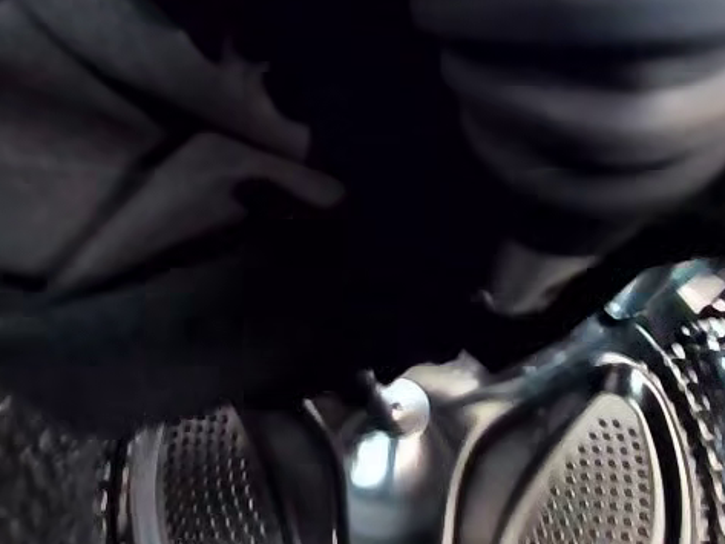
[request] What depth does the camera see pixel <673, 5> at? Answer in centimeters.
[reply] Maybe 6.8 cm.
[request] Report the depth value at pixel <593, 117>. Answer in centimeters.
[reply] Somewhere near 7.8 cm.
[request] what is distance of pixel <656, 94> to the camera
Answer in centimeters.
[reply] 7.5 cm.
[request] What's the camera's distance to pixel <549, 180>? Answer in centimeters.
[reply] Estimated at 6.4 cm.
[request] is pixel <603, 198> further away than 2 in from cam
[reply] yes
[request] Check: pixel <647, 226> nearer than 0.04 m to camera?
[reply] no
